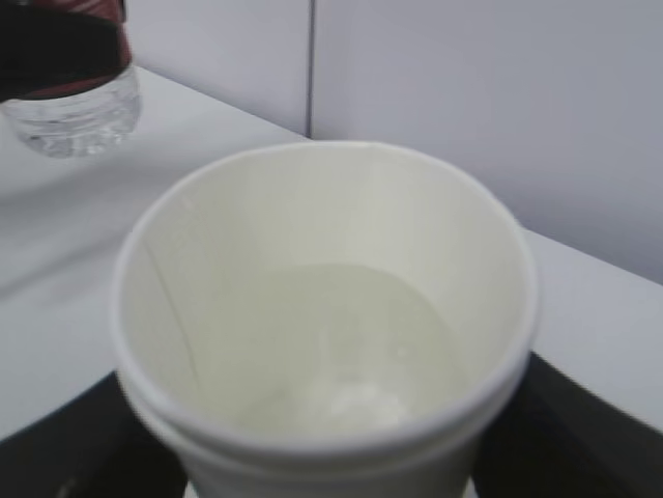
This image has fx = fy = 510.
Question: Tell me the distance between the camera and the spot at (138, 59). Reply in plain English.
Answer: That's 21.7 in.

Question: Give the depth of the spot at (538, 109) relative to the camera. Reply in plain English.
Answer: Estimated at 11.9 in.

Question: Work out whether the spot at (86, 315) or the spot at (108, 414) is the more distant one. Reply in plain English.
Answer: That's the spot at (86, 315).

Question: How far away from the viewer does the spot at (313, 276) sit? Reply in plain English.
Answer: Around 5.1 in.

Question: Does the spot at (105, 185) lie farther from the camera than the spot at (99, 297)? Write 1 for yes and 0 for no.
Answer: 1

Question: how far away is the spot at (538, 109) from the spot at (86, 315)
Reply in plain English.
Answer: Approximately 10.7 in.

Question: I want to know how far the spot at (105, 185) is from the spot at (108, 414). Reply in plain English.
Answer: It's about 12.3 in.

